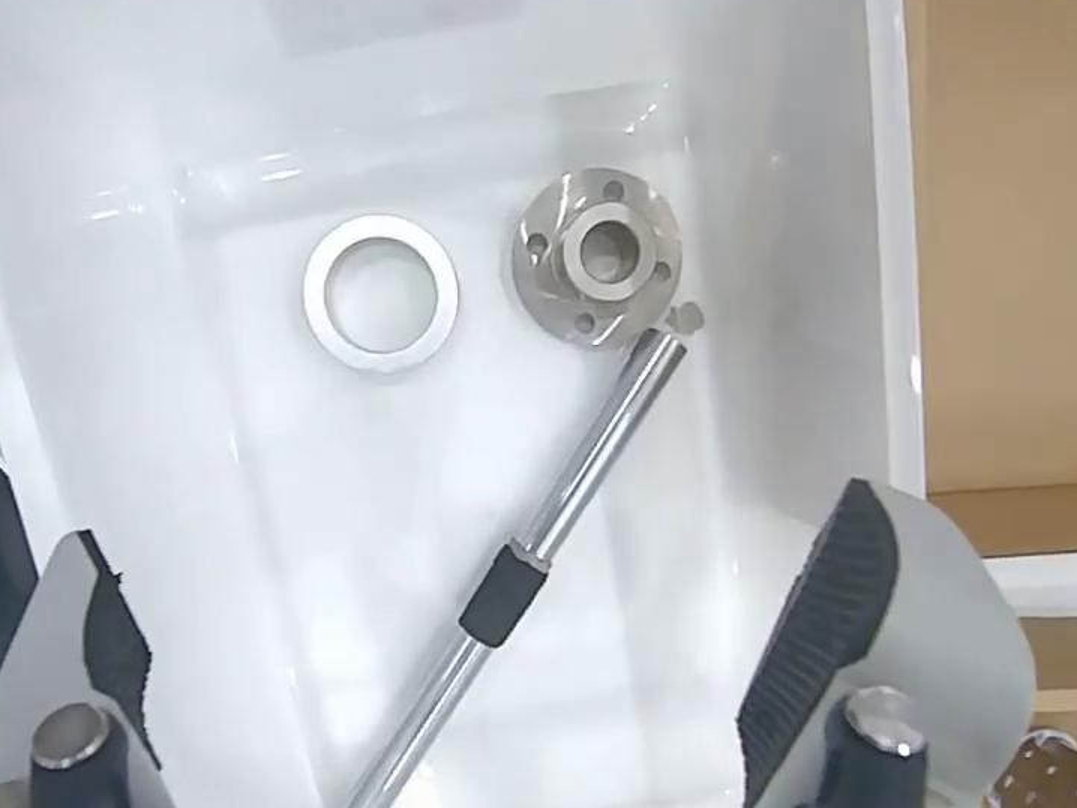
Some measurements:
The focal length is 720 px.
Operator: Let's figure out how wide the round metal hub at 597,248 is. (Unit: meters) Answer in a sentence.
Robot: Edge to edge, the round metal hub at 597,248 spans 0.059 m.
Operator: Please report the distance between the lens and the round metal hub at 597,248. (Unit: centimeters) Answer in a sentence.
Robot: The round metal hub at 597,248 sits 23.6 cm from the camera.
